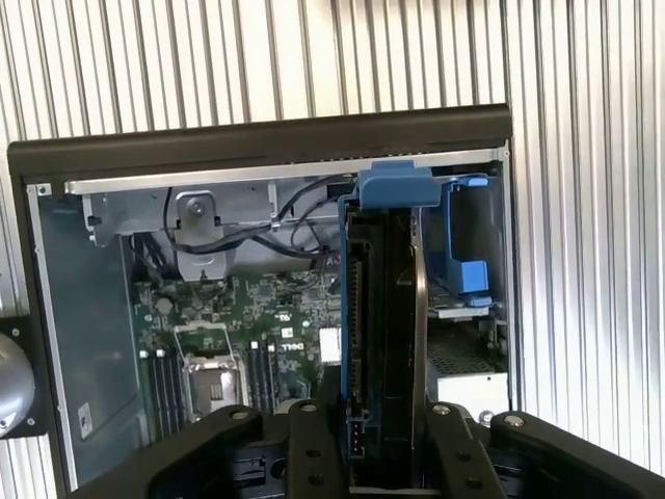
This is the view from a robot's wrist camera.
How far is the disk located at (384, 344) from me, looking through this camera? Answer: Approximately 0.113 m.
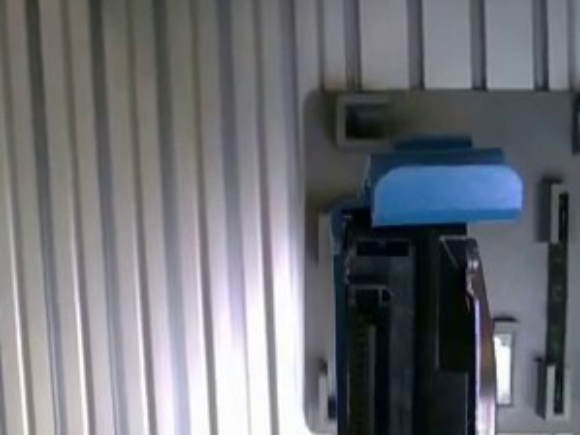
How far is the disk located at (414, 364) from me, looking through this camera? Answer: Approximately 0.122 m.
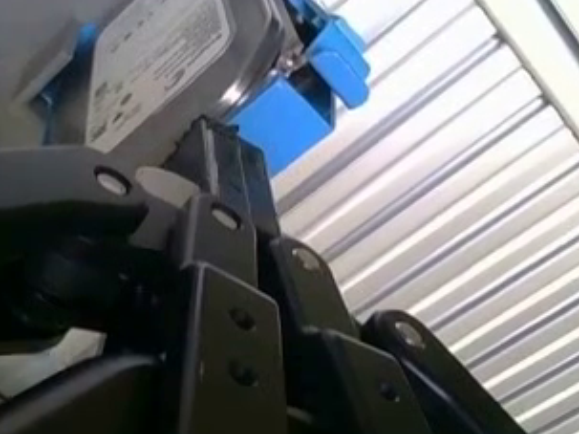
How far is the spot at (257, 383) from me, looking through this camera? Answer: Approximately 0.086 m.
